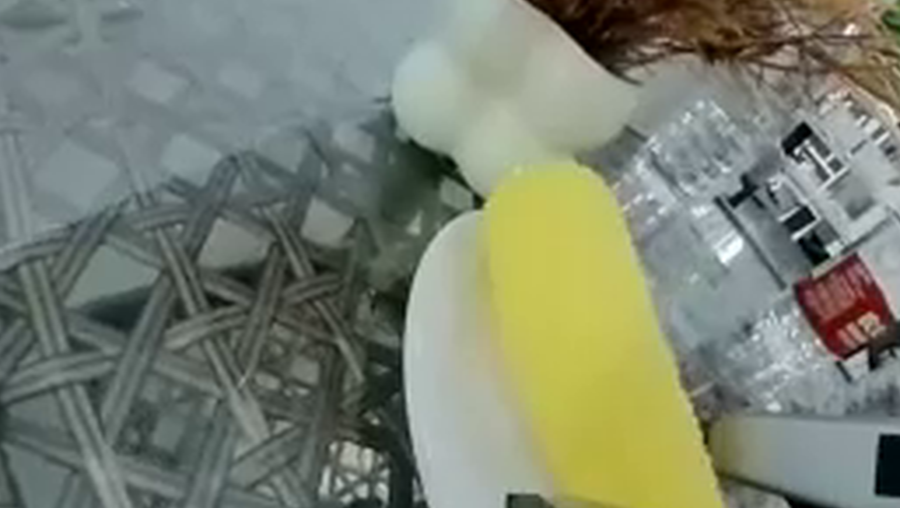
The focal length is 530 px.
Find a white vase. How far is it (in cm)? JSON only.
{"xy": [509, 82], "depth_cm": 19.6}
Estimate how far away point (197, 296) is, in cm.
14.4
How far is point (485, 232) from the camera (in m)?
0.164
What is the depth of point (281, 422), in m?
0.137
